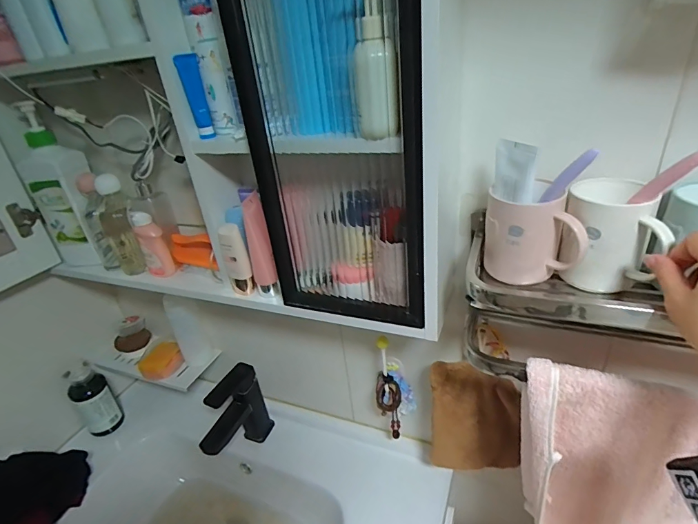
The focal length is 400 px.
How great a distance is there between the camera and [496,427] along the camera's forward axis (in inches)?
24.03

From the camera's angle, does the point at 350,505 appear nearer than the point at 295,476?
Yes

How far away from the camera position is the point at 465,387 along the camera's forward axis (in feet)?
1.921

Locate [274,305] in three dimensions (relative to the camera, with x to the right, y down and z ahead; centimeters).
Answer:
(-10.8, 6.4, 57.7)

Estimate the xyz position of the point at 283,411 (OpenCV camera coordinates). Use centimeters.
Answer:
(-13.9, 31.5, 83.4)

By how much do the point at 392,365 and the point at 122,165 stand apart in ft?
2.010

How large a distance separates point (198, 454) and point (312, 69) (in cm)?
76.5

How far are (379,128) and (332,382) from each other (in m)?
0.687

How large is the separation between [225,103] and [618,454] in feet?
2.003

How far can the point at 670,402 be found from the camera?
1.197ft

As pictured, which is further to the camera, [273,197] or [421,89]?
[273,197]

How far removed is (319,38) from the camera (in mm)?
385

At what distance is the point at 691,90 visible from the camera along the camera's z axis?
370 millimetres

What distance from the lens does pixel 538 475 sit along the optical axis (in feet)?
1.484

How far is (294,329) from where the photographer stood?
902mm

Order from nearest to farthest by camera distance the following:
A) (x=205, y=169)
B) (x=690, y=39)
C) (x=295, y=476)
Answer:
1. (x=690, y=39)
2. (x=205, y=169)
3. (x=295, y=476)

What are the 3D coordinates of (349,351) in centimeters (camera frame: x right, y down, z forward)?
(0.1, 16.5, 72.8)

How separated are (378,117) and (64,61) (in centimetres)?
62.6

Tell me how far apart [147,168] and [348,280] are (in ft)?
1.240

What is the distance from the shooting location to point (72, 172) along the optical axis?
685 mm

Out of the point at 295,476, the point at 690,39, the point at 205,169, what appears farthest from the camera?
the point at 295,476

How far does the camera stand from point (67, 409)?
78.0 cm

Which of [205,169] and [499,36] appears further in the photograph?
[205,169]
